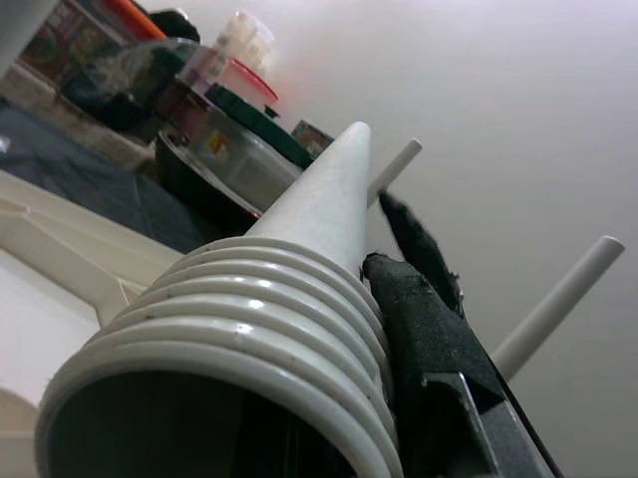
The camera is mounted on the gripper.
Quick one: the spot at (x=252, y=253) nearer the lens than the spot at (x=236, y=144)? yep
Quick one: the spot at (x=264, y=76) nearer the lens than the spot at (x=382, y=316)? nope
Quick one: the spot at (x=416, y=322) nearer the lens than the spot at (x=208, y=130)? yep
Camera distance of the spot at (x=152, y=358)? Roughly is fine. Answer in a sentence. The distance from the camera to the spot at (x=152, y=358) is 6 centimetres.
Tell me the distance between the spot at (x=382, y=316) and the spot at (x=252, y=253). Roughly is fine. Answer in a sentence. The spot at (x=382, y=316) and the spot at (x=252, y=253) are 3 centimetres apart.
